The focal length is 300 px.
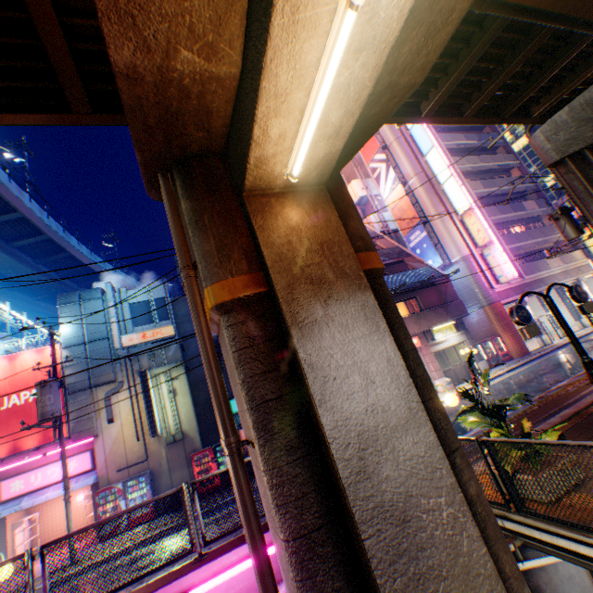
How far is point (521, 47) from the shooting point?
25.5 feet

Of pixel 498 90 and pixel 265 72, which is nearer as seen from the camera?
pixel 265 72

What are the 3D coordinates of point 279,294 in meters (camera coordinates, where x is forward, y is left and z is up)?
(4.27, 0.25, 0.03)

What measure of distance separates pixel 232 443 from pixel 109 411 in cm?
1559

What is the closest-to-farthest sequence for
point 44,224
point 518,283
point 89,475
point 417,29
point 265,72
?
1. point 265,72
2. point 417,29
3. point 89,475
4. point 518,283
5. point 44,224

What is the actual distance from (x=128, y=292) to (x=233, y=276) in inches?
673

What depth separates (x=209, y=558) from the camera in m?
5.36

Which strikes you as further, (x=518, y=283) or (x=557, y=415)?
(x=518, y=283)

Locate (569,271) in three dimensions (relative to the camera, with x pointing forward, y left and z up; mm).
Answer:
(28422, -26157, 2443)

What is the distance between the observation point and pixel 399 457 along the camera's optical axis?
383cm

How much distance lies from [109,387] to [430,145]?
3187 centimetres

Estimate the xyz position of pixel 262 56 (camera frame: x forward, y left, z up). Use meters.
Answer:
(3.06, 0.35, 2.47)

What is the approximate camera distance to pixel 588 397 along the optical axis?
8727 millimetres

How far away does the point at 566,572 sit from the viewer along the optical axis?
18.7 ft

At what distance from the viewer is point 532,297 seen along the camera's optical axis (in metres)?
34.8

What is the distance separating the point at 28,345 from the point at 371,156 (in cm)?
3452

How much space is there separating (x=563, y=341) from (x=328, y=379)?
27674mm

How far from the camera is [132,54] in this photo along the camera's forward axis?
10.3 feet

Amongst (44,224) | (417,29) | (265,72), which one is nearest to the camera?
(265,72)

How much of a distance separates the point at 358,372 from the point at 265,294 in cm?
179

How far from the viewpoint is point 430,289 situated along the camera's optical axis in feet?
76.7

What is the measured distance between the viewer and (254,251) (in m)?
4.80

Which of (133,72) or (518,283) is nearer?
(133,72)
